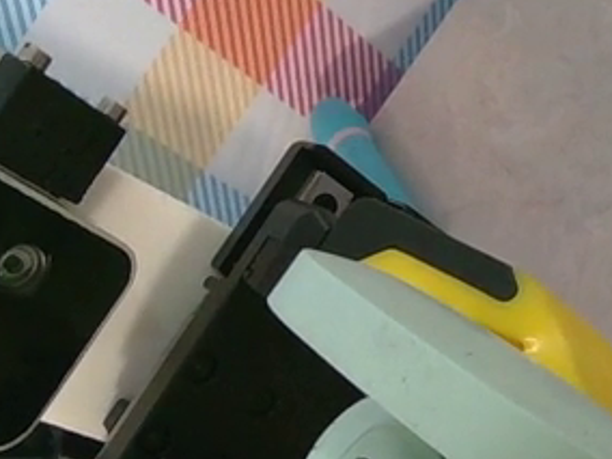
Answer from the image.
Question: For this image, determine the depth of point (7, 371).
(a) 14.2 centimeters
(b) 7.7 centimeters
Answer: (a) 14.2 centimeters

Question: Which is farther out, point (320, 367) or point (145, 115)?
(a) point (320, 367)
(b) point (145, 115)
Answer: (b) point (145, 115)

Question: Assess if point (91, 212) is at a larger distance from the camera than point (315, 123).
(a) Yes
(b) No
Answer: (b) No

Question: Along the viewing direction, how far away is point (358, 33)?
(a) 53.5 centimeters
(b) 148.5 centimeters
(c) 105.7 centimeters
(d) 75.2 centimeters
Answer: (d) 75.2 centimeters

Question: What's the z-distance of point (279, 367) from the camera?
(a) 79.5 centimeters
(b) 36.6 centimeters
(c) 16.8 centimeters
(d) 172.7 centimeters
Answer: (c) 16.8 centimeters

